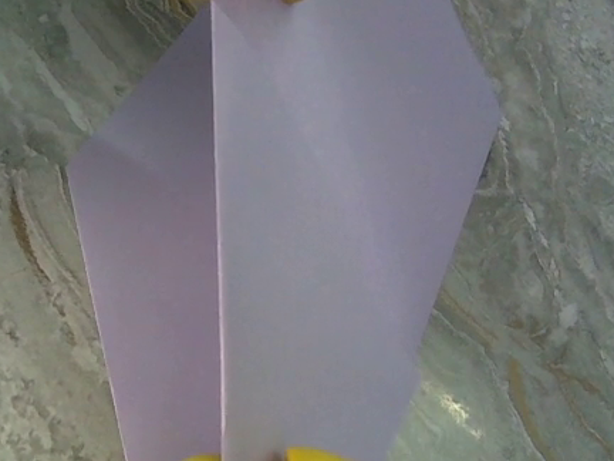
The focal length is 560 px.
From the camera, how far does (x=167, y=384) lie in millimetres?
117

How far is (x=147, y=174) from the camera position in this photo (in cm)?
13.5

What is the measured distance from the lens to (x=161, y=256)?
0.128m

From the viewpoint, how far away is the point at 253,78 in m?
0.097

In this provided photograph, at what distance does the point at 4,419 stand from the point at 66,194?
5.2cm

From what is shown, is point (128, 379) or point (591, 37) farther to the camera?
point (591, 37)

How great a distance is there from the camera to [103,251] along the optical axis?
124 mm

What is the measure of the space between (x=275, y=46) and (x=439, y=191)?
0.253 feet

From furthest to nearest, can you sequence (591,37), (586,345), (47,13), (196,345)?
(591,37), (586,345), (47,13), (196,345)

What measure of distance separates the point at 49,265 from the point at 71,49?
6.0 cm

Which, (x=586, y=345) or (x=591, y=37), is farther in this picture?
(x=591, y=37)

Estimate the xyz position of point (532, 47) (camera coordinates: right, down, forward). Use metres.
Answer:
(0.081, -0.066, 0.214)

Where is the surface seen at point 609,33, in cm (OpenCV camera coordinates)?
(11.8, -7.7, 23.6)

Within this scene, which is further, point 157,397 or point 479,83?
point 479,83

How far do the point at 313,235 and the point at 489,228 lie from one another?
0.080m

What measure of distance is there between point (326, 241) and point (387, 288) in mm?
28

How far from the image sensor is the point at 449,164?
0.168 m

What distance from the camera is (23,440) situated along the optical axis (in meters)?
0.103

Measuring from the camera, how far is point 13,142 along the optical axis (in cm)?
12.6

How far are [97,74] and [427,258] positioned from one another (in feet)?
0.326

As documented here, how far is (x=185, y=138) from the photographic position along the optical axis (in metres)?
0.143

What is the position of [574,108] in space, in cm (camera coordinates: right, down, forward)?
(9.4, -4.3, 20.9)

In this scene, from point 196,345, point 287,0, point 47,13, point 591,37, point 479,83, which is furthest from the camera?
point 591,37
